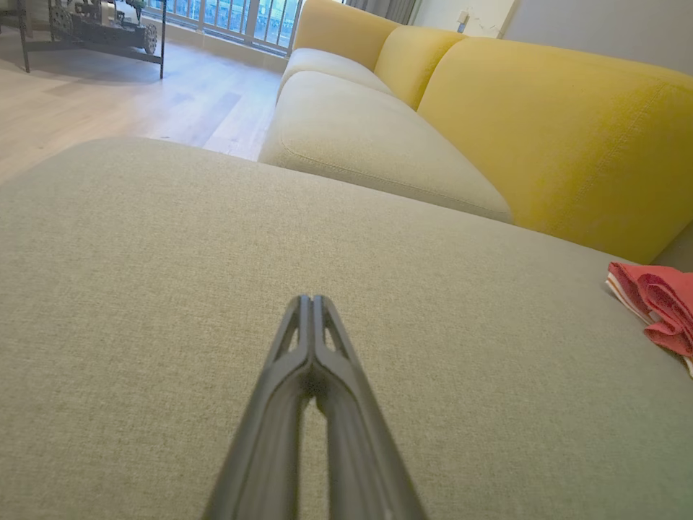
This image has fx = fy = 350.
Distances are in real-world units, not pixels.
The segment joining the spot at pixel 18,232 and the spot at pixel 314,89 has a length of 103.9 cm.
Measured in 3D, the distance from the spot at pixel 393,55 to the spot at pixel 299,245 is 233.9 cm.
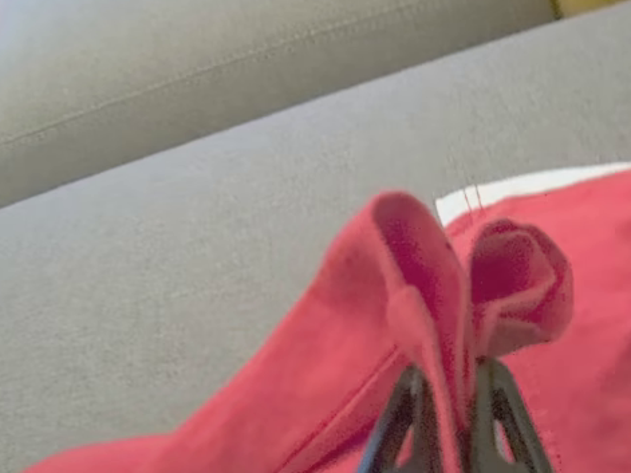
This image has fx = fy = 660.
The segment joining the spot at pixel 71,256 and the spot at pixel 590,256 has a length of 29.2 cm.
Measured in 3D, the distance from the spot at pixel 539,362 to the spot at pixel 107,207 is 30.2 cm.
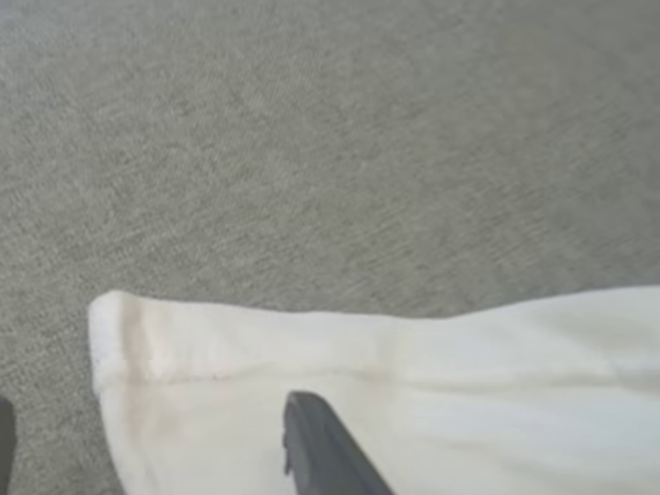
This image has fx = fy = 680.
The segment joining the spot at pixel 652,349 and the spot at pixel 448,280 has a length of 3.9 cm.
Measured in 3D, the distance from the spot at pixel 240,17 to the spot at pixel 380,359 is 8.2 cm.
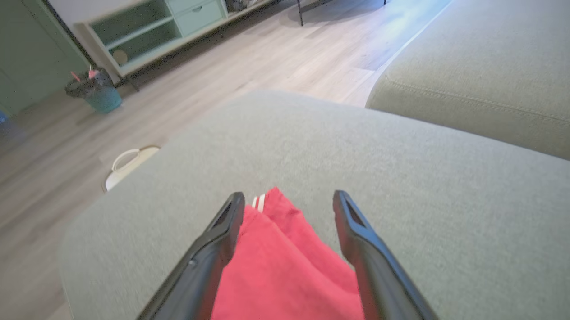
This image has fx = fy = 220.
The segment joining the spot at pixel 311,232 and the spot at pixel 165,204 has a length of 22.1 cm.
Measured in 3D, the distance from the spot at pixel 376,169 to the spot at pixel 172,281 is 23.9 cm.
